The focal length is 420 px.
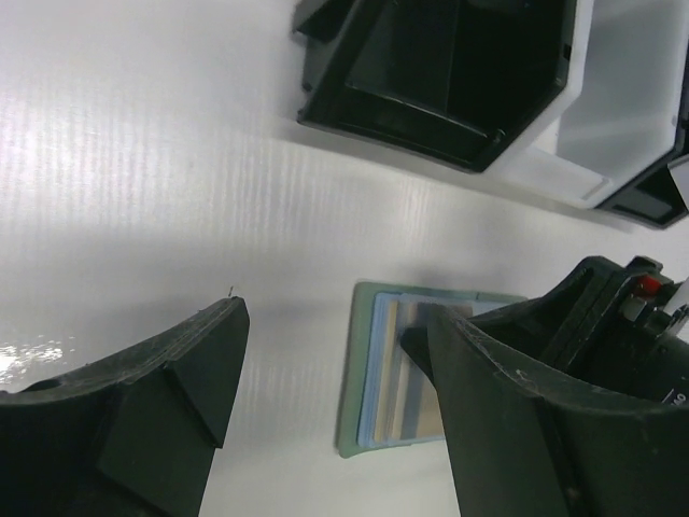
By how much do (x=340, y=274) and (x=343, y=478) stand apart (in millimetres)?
129

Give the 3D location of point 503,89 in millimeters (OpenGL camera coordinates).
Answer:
(85, 92, -233)

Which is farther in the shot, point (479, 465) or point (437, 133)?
point (437, 133)

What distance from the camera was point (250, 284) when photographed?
0.716 ft

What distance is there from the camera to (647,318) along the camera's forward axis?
162 mm

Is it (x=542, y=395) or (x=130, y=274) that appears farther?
(x=130, y=274)

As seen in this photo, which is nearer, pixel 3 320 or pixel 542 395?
pixel 542 395

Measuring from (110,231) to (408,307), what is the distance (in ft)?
0.565

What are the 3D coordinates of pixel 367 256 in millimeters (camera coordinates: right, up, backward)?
(11, 0, -252)

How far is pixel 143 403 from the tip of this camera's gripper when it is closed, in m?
0.081

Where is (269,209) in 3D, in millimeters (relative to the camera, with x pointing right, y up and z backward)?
(-41, 25, -219)

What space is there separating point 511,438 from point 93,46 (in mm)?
207

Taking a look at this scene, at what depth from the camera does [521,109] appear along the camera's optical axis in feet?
0.724

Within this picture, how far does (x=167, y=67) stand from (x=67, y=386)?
0.162 m

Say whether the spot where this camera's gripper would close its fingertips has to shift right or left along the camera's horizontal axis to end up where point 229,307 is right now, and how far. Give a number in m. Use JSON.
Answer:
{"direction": "left", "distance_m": 0.033}

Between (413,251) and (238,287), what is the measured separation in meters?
0.113

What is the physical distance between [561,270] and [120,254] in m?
0.323

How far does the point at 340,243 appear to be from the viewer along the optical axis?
0.243 metres

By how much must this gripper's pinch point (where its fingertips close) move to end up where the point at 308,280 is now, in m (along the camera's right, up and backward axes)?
(-0.018, 0.003, -0.085)

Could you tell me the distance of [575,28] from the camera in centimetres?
21.0

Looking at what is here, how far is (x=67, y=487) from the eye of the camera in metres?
0.060

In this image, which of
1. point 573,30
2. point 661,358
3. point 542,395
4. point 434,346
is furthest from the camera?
point 573,30

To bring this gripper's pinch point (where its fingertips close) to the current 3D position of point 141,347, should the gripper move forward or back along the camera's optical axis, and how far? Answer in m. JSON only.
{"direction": "back", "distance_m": 0.052}

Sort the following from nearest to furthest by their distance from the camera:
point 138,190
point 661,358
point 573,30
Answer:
point 661,358 < point 138,190 < point 573,30

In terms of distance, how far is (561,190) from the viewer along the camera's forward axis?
28.7 cm

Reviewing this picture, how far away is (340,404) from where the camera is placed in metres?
0.252

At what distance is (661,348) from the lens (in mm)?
167
